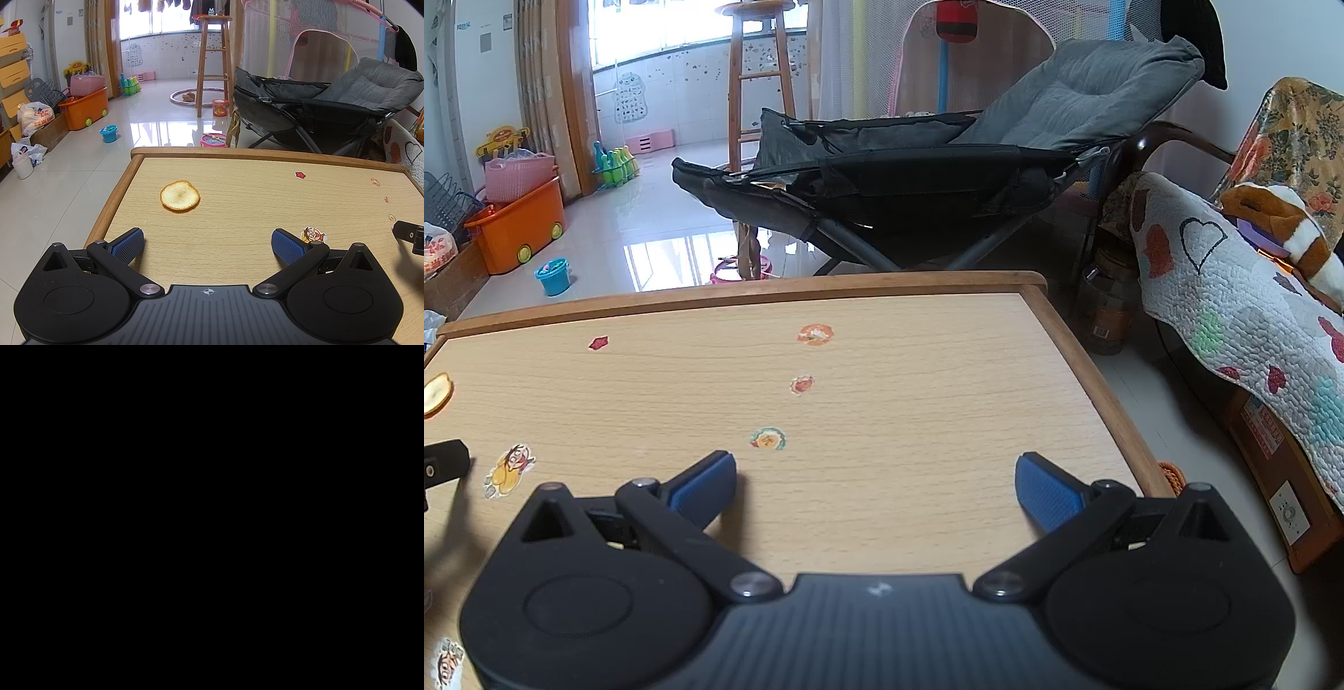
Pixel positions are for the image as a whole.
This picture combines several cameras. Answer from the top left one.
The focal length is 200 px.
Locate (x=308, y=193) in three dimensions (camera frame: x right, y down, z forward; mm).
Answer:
(111, 10, 213)

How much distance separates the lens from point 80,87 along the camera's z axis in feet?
4.494

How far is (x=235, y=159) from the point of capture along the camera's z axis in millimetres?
265

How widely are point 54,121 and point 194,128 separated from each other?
1.223 metres

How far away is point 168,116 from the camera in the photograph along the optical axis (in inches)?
66.70

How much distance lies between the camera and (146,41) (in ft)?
9.821

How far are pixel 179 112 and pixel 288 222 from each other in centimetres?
176.3

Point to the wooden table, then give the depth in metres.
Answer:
[238,191], 0.216 metres

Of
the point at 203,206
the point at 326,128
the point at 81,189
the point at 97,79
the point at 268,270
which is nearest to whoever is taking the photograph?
the point at 268,270

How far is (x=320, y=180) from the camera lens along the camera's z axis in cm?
23.1

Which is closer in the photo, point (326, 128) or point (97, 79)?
point (326, 128)

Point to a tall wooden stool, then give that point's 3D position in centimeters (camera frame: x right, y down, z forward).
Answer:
(201, 62), at (-7.7, -100.9, 146.3)

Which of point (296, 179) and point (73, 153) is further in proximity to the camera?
point (73, 153)

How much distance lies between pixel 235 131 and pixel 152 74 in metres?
3.399

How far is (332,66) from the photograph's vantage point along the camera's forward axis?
101.5 cm

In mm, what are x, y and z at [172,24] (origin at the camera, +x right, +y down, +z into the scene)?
(-735, -3027, 2853)

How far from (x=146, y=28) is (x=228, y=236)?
4213 millimetres

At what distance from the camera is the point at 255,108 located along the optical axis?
529mm

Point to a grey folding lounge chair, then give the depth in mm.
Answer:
(326, 106), 484 mm

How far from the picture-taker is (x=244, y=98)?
50.3cm

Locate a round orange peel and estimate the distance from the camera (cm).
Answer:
(179, 195), 20.6 cm
